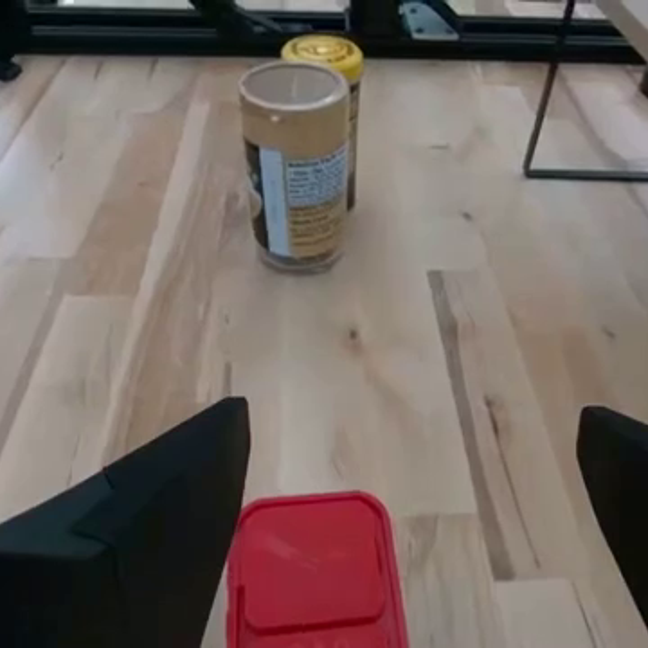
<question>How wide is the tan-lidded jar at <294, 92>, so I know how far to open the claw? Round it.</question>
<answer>5 centimetres.</answer>
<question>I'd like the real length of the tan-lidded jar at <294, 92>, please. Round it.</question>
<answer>12 centimetres.</answer>
